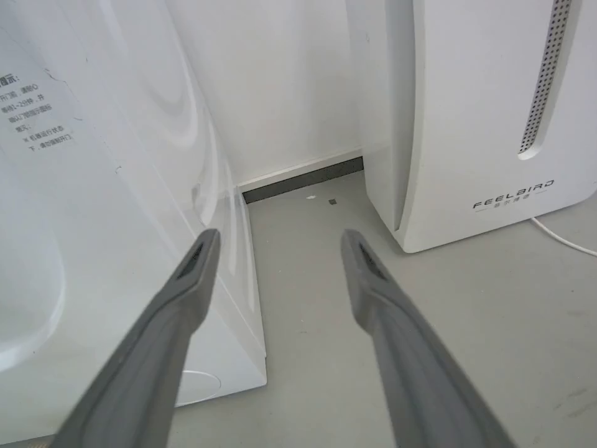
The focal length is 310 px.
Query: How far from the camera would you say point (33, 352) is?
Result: ~311 mm
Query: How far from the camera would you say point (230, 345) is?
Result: ~375 mm
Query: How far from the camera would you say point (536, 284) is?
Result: ~527 mm
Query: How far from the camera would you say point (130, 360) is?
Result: ~60 mm
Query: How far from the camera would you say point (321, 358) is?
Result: ~509 mm
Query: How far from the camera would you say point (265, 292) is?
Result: ~629 mm
